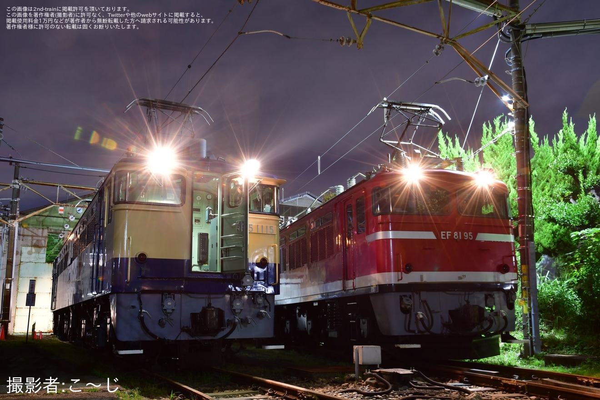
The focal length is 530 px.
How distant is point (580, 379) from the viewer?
23.5 ft

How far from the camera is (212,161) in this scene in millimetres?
9789

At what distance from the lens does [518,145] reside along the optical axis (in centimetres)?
1097

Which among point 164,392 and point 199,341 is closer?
point 164,392

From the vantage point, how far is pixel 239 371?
949 cm

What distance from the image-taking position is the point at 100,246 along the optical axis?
10031mm

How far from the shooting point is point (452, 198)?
10.1m

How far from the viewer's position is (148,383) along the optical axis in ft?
26.8

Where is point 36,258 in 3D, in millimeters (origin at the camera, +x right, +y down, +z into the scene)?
(-15053, 3338, 30422)

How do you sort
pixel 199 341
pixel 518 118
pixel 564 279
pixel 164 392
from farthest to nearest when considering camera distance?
pixel 564 279, pixel 518 118, pixel 199 341, pixel 164 392

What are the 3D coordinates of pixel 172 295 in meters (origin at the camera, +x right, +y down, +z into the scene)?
(-2.10, 1.58, 8.80)

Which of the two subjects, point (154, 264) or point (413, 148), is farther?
point (413, 148)

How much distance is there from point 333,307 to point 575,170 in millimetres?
11294

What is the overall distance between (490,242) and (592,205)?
7891mm

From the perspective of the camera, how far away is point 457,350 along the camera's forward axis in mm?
10219

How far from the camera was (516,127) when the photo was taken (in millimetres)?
10992

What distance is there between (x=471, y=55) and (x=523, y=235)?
3.78 m

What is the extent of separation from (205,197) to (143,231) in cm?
155

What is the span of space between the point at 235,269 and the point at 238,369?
2.07m

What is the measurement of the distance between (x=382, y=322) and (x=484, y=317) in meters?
1.88

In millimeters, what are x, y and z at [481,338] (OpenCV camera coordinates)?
(3389, 2598, 9961)

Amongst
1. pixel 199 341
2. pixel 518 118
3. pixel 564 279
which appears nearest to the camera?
pixel 199 341

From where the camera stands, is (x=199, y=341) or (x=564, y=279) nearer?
(x=199, y=341)
